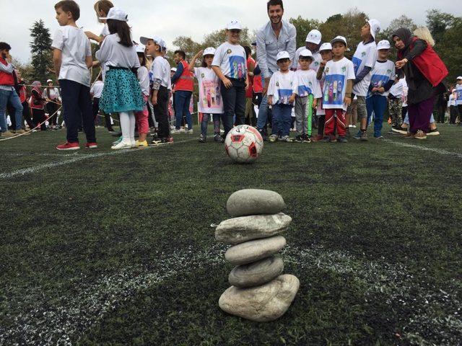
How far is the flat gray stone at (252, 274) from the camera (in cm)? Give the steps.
Opposite edges: (228, 281), (283, 266)
Real span ≈ 21.1 cm
Span in pixels = √((283 − 228)² + (281 − 266)²) = 57 px
Focal length ≈ 360 px
Depth = focal length × real span ÷ span in pixels = 360 × 21.1 ÷ 57 = 133.3 cm
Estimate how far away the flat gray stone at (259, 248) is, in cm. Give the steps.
Opposite edges: (225, 258), (286, 242)
Real span ≈ 23.1 cm
Span in pixels = √((286 − 225)² + (258 − 242)²) = 63 px
Depth = focal length × real span ÷ span in pixels = 360 × 23.1 ÷ 63 = 132.0 cm
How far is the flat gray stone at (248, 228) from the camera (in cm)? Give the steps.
Opposite edges: (215, 235), (291, 219)
Real span ≈ 28.9 cm
Span in pixels = √((291 − 215)² + (235 − 219)²) = 78 px
Depth = focal length × real span ÷ span in pixels = 360 × 28.9 ÷ 78 = 133.4 cm
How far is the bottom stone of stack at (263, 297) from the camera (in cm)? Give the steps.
Opposite edges: (218, 304), (299, 286)
Real span ≈ 29.4 cm
Span in pixels = √((299 − 218)² + (304 − 286)²) = 83 px
Depth = focal length × real span ÷ span in pixels = 360 × 29.4 ÷ 83 = 127.5 cm
